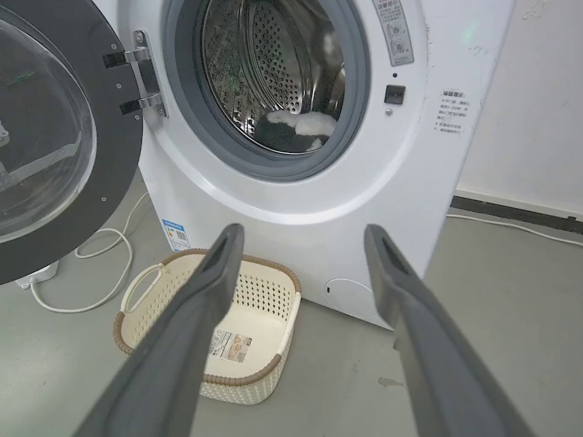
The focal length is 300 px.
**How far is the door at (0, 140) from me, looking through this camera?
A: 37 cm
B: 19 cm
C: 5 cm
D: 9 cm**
A

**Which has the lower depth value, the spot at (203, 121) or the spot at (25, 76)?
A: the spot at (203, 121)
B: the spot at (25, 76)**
B

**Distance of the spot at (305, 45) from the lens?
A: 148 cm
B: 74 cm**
B

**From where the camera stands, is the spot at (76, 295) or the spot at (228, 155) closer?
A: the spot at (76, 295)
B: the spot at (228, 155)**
B

